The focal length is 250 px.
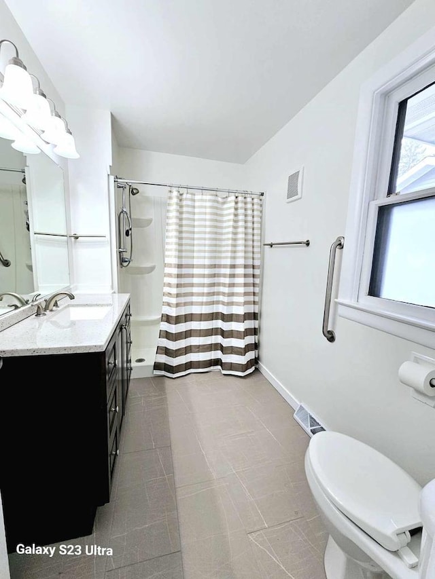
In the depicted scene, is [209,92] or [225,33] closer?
[225,33]

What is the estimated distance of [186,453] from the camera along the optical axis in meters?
1.62

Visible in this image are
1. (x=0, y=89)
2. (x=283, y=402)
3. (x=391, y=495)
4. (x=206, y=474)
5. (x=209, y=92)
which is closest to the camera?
(x=391, y=495)

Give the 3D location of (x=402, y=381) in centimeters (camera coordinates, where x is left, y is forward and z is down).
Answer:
(-81, 108, 40)

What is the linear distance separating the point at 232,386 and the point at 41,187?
221cm

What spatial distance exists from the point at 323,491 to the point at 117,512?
101cm

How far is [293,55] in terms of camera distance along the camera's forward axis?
1.41 m

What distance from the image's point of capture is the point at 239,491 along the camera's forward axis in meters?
1.37

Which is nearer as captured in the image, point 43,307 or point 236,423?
point 43,307

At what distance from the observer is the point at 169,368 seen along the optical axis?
2533 mm

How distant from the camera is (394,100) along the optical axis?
1.25 metres

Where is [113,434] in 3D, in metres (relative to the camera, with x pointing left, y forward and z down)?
(0.55, 1.31, 0.76)

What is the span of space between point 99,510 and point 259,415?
3.98 feet

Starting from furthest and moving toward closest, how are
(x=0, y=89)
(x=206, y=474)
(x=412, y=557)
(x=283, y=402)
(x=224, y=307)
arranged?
(x=224, y=307), (x=283, y=402), (x=206, y=474), (x=0, y=89), (x=412, y=557)

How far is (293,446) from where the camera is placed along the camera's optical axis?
66.6 inches

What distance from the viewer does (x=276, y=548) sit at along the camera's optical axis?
1.11m

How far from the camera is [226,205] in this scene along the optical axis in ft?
8.41

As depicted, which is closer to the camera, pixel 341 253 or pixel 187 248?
pixel 341 253

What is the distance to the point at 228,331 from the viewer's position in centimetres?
264

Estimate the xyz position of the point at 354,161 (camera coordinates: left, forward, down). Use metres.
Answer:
(-0.77, 1.39, -0.72)

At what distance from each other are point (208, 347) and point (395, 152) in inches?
85.6

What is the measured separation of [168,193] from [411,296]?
223 cm

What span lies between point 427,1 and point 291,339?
200 centimetres
